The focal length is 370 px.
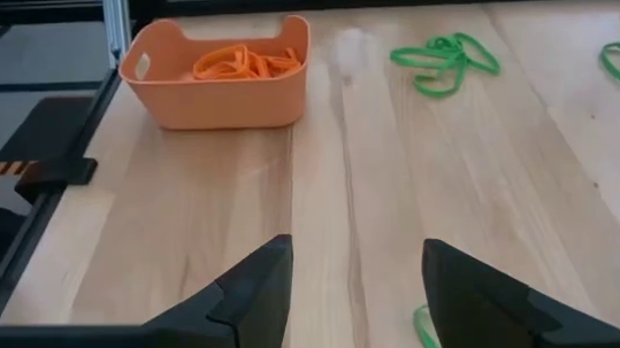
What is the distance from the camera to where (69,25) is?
49.1 cm

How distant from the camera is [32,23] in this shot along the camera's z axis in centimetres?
49.1

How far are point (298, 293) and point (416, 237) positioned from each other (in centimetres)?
9.1

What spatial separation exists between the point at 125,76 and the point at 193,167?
0.088 meters

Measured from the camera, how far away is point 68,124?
15.55 inches

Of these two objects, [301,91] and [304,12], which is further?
[304,12]

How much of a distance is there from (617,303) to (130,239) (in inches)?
12.73

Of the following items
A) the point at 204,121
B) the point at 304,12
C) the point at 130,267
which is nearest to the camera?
the point at 130,267

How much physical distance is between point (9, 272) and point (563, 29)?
1.887 ft

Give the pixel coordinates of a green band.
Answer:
(428, 340)

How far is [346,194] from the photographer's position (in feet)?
0.937

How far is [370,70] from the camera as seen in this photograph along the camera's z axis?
390 mm

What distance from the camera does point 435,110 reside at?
34.3 cm

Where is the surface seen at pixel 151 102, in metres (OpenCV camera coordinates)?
(-0.128, -0.057, 0.309)

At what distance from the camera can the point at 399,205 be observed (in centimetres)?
27.6

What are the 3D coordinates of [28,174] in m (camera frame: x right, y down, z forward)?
(-0.232, 0.000, 0.315)

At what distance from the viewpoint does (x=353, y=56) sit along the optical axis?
40.9 centimetres

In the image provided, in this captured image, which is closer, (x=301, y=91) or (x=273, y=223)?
(x=273, y=223)
